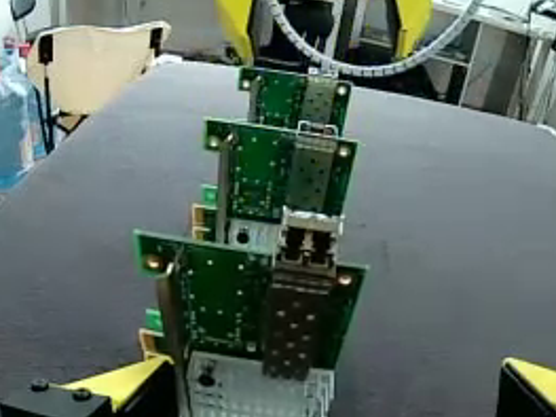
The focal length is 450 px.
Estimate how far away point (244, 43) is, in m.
0.238
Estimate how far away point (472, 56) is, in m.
2.529
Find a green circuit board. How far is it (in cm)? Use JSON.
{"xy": [275, 170], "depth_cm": 18.8}
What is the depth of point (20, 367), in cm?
20.5
